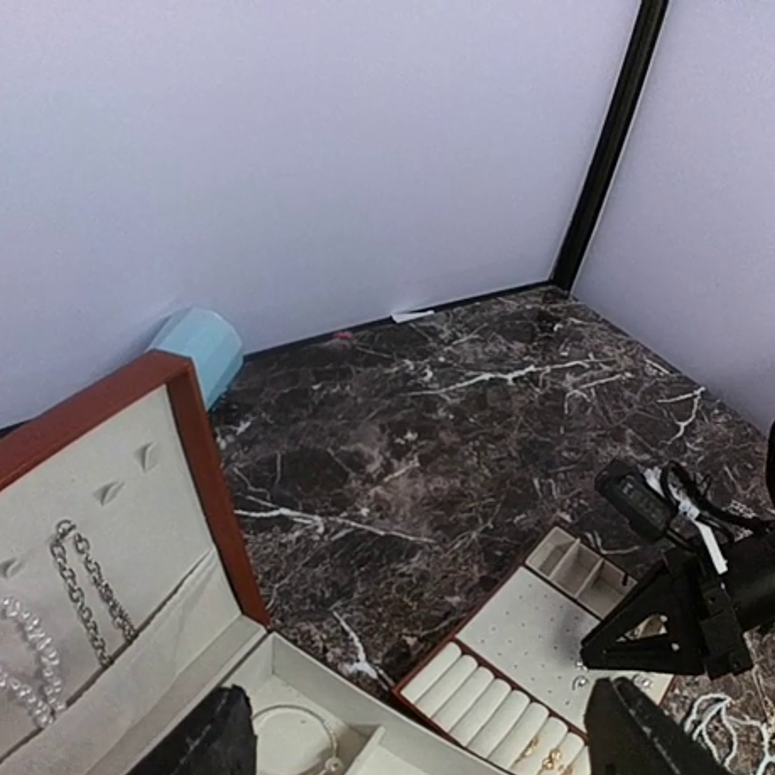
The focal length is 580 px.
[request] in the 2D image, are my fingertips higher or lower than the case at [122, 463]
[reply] Lower.
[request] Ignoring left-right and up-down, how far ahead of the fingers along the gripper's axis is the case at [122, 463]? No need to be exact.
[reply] 0.13 metres.
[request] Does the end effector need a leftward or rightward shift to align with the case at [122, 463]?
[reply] Left.
